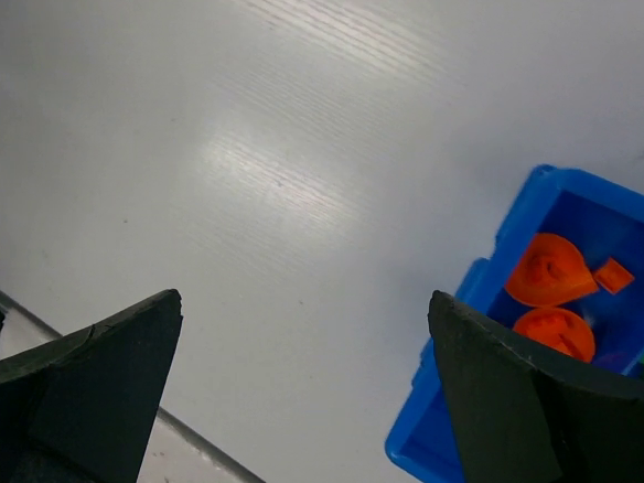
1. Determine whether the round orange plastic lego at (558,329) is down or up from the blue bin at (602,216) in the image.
Down
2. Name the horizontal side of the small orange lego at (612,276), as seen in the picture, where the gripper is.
Left
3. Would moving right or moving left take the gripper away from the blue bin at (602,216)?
Left
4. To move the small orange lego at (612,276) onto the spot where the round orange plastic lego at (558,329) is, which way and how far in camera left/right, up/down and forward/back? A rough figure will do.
3cm left, 3cm down, 1cm forward
